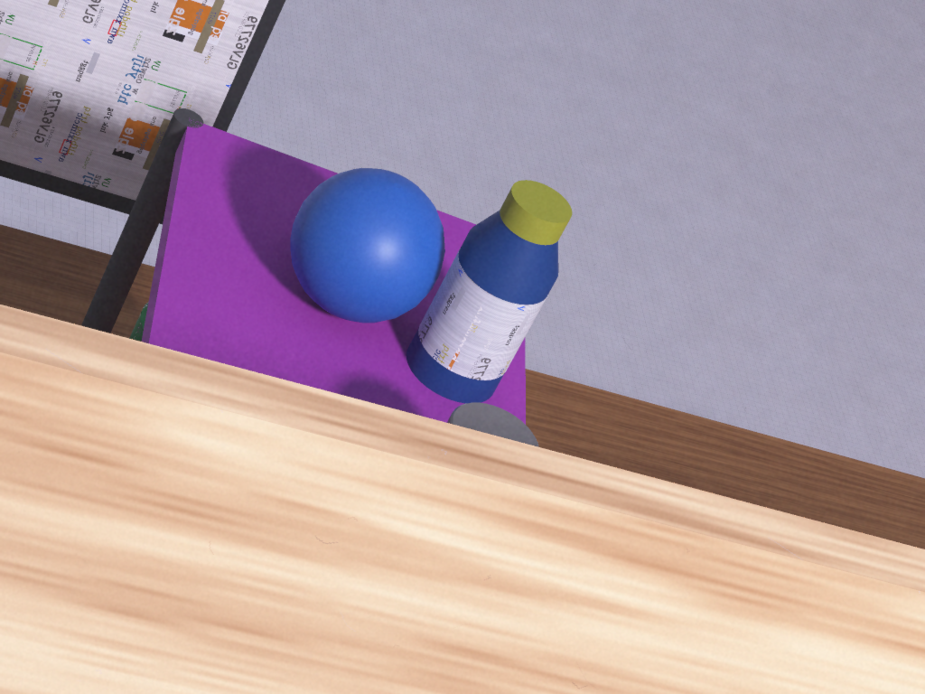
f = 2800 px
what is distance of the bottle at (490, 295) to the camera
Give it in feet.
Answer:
4.1
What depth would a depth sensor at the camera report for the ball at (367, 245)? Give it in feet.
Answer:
4.1
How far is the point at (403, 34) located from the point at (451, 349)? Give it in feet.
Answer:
7.6
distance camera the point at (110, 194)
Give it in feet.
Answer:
5.4
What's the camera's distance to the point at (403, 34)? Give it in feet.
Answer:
11.7
